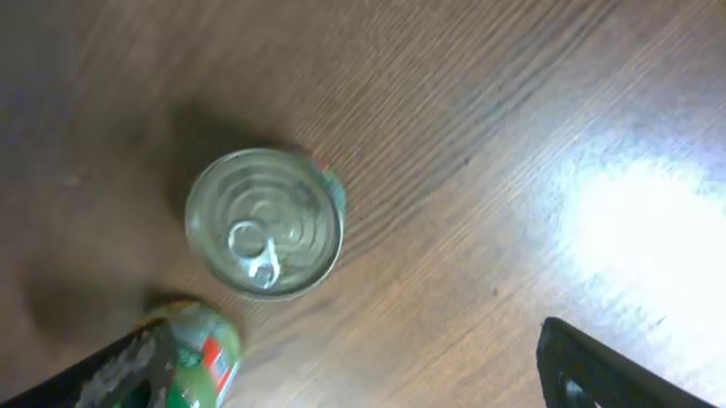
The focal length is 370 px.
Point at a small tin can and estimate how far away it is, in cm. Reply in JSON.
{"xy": [266, 202], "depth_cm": 17.5}
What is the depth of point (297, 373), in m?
0.24
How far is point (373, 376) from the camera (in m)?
0.24
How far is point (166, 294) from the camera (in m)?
0.23
